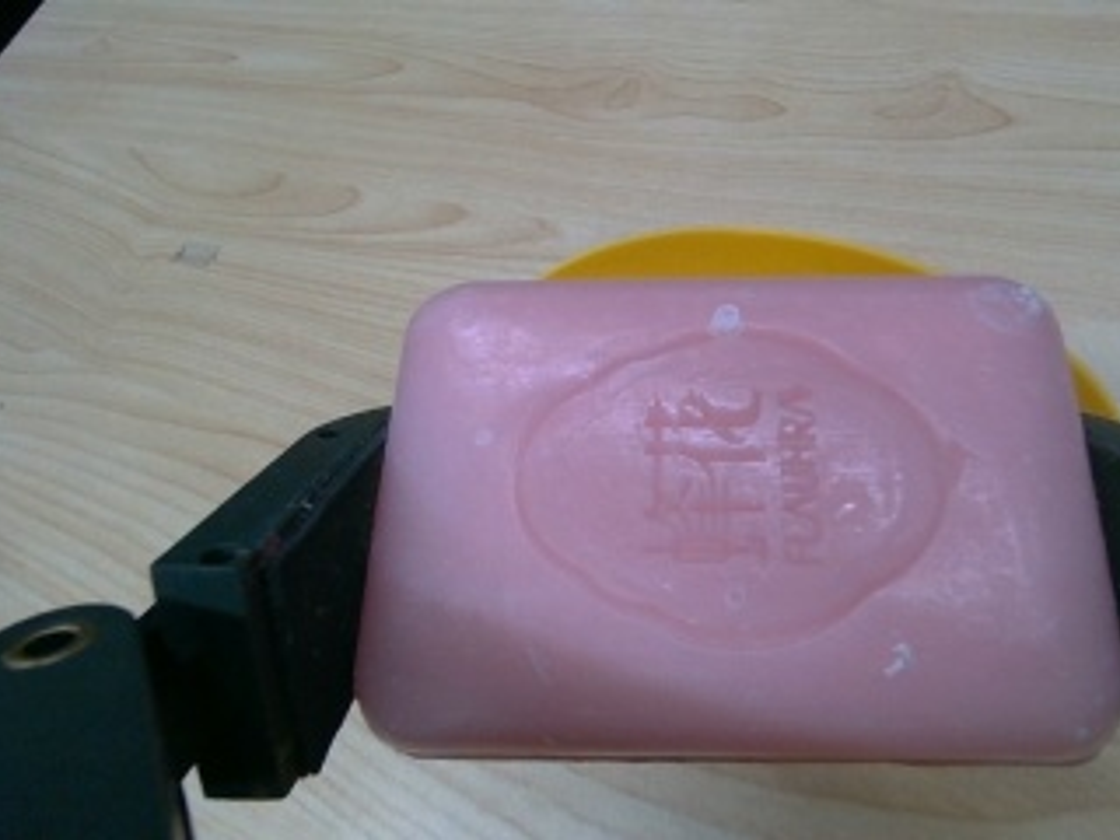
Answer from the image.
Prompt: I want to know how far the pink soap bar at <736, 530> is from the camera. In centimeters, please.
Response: 7.5cm

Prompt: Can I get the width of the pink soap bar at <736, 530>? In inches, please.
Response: 1.9in

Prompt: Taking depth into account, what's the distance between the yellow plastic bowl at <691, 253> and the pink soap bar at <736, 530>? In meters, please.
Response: 0.099m

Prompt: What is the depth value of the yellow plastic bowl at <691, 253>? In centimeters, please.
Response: 16.3cm

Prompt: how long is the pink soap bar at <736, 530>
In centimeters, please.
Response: 7.4cm

